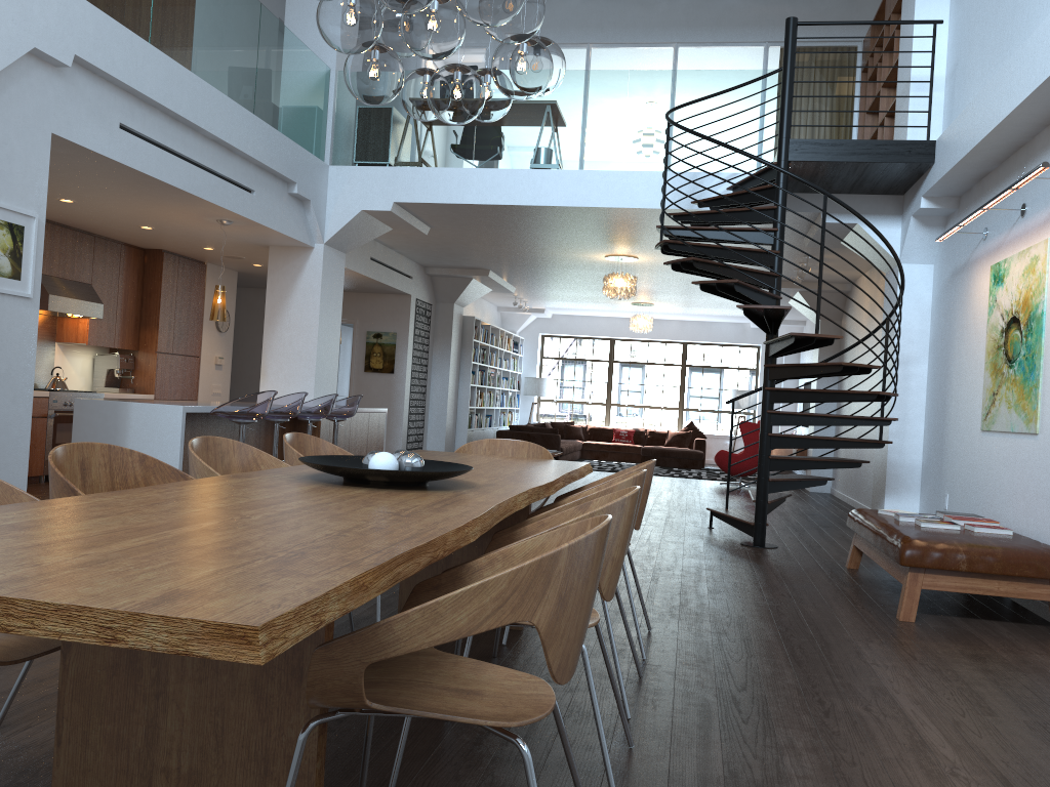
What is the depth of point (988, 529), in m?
5.48
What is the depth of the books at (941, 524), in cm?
557.7
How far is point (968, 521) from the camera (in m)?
5.81
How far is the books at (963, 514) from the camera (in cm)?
613.7
